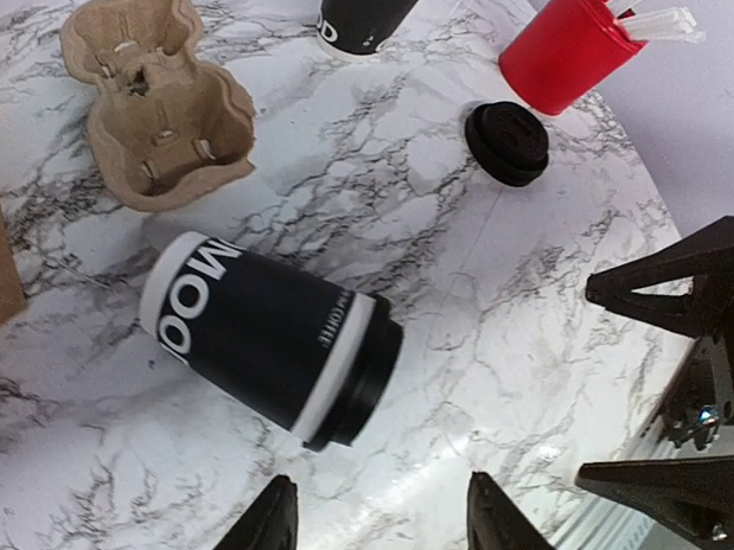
The estimated depth of the surface at column 439, row 461 from the camera is 25 cm.
The estimated depth of the surface at column 211, row 530 from the camera is 19 cm.
The estimated depth of the surface at column 607, row 454 from the camera is 31 cm.
The estimated depth of the surface at column 721, row 189 from the camera is 43 cm.
The estimated depth of the surface at column 204, row 464 from the camera is 20 cm.
The estimated depth of the surface at column 362, row 58 from the camera is 33 cm.
The estimated distance from the surface at column 362, row 58 to the surface at column 721, row 189 is 55 cm.
